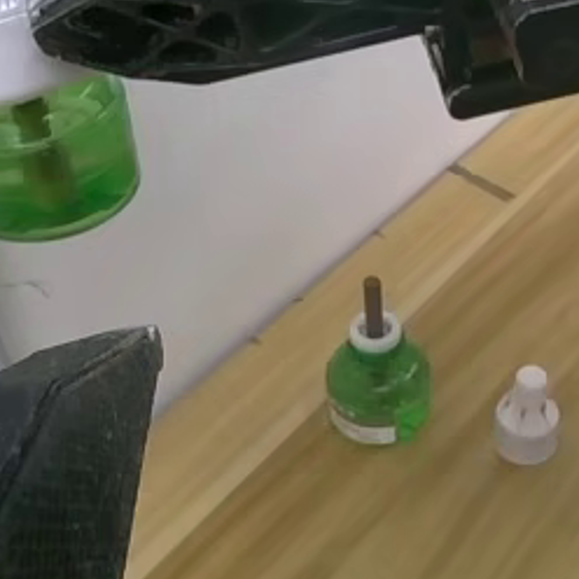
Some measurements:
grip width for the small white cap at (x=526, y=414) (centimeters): 2.5
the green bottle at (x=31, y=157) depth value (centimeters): 19.7
